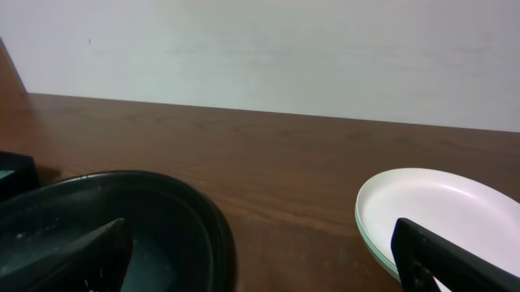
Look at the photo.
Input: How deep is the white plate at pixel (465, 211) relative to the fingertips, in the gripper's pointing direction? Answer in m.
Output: 0.180 metres forward.
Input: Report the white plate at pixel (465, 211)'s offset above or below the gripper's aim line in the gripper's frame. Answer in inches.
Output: It's 5.1 inches down.
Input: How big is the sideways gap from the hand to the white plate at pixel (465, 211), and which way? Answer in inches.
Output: Probably 9.7 inches right.
